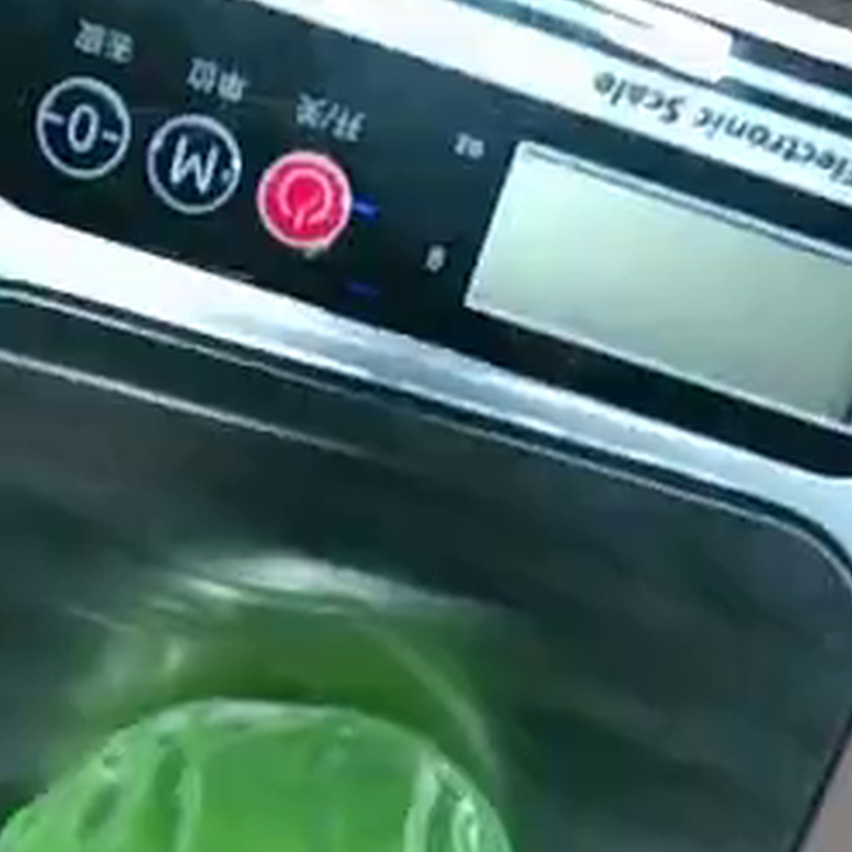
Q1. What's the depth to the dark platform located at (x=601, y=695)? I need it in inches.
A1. About 7.2 inches.

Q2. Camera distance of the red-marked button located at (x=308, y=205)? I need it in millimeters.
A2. About 168 millimeters.

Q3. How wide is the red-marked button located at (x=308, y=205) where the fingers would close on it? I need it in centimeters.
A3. About 1.2 centimeters.

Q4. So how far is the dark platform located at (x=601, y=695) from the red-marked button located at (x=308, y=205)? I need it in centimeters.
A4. About 7.6 centimeters.

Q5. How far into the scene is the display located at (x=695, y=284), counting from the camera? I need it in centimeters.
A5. About 17.0 centimeters.

